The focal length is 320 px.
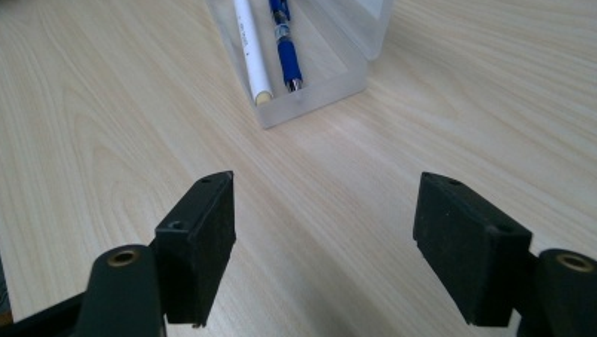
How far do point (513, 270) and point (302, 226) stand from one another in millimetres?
100

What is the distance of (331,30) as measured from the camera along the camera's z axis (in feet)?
0.78

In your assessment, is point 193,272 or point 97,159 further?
point 97,159

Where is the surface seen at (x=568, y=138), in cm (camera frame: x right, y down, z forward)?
(13.6, -1.5, 16.4)

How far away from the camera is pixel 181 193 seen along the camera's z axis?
7.05 inches

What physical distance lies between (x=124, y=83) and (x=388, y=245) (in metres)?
0.22

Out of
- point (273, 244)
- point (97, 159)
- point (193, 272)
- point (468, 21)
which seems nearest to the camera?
point (193, 272)

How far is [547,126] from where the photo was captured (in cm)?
16.9

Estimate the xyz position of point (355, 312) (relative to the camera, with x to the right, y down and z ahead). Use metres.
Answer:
(0.024, 0.060, 0.134)

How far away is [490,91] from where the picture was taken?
0.19m

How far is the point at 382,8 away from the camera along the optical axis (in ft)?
0.55

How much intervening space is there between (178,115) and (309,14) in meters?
0.13

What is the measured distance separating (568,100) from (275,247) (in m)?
0.18

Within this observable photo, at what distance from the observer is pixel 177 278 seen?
6.8cm

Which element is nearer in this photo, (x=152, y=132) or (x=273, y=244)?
(x=273, y=244)

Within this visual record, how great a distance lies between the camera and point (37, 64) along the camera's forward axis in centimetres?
27.6

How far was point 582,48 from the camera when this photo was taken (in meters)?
0.20

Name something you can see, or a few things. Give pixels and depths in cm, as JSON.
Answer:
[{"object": "blue pen", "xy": [284, 42], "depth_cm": 22.0}]
